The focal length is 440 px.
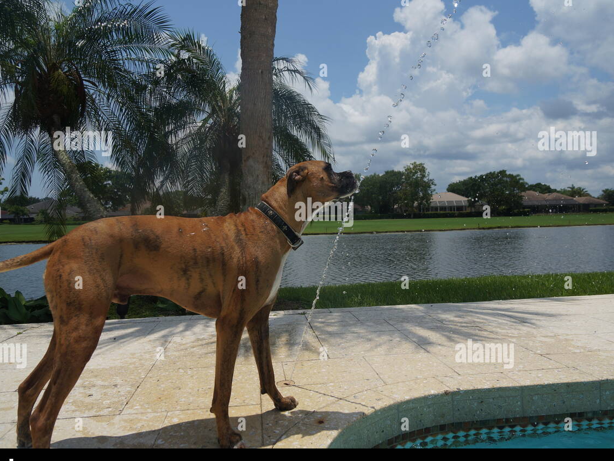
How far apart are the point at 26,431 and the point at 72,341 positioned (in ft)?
3.57

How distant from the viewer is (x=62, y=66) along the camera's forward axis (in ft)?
38.4

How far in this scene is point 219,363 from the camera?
9.76 ft

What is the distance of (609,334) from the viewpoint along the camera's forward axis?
585 centimetres

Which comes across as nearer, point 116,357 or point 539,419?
point 539,419

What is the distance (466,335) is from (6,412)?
5258 mm

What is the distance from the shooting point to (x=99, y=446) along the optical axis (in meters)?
3.17

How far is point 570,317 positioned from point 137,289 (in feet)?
22.6

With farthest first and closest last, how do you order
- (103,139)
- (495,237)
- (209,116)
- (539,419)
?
(495,237) → (209,116) → (103,139) → (539,419)

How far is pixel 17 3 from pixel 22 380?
9.66 metres

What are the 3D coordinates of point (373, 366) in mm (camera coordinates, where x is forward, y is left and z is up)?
(4737, -724, -1474)

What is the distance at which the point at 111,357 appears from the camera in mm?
5457

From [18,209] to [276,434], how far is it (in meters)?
15.4

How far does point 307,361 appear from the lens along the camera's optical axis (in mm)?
5046

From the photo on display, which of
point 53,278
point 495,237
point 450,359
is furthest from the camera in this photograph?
point 495,237

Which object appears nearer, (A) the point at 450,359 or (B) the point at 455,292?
(A) the point at 450,359

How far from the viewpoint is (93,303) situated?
105 inches

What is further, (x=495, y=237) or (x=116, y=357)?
(x=495, y=237)

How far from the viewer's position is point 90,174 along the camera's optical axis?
13.2 meters

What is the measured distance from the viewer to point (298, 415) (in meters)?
3.56

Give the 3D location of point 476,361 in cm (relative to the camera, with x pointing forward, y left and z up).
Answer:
(475, -187, -144)

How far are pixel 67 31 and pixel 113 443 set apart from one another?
11.7 m

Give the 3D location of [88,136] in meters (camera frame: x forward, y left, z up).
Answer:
(12.48, 6.04, 2.59)
